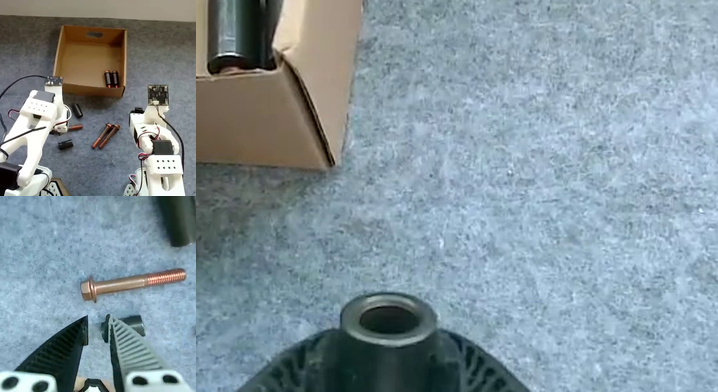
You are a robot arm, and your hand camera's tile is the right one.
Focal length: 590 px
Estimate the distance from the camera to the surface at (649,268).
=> 19 centimetres
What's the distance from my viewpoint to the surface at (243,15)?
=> 20 centimetres
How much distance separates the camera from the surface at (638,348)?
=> 18 centimetres
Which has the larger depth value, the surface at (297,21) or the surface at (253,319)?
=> the surface at (253,319)
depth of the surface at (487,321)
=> 18 centimetres
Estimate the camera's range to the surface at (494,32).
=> 22 centimetres
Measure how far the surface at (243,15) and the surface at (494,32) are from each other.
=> 9 centimetres
